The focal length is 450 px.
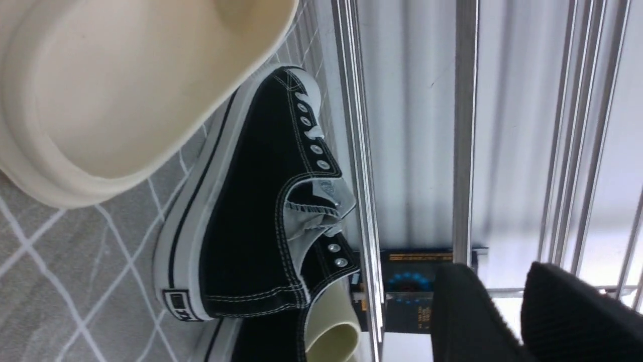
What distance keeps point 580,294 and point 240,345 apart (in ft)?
0.871

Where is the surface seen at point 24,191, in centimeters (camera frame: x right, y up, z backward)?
(-11.2, -0.2, -17.1)

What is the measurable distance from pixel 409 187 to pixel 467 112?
0.800ft

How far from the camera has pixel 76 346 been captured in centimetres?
19.5

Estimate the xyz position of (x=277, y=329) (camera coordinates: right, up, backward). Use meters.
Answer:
(-0.033, -0.102, -0.324)

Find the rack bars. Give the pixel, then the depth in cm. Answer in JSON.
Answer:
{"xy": [359, 150], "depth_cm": 71.7}

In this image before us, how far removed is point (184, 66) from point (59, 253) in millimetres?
122

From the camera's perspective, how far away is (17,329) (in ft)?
0.544

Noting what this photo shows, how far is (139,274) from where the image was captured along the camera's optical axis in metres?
0.240

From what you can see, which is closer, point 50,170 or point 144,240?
point 50,170

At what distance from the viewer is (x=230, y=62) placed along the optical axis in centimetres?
26.6

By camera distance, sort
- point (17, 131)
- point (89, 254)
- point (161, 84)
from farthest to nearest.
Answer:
point (161, 84) → point (89, 254) → point (17, 131)

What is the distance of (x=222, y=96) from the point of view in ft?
0.807

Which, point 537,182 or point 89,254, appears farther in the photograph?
point 537,182

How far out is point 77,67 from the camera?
178 millimetres

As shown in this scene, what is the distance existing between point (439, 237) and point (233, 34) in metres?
0.734

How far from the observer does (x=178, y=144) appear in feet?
0.714

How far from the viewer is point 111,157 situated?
18.7 centimetres
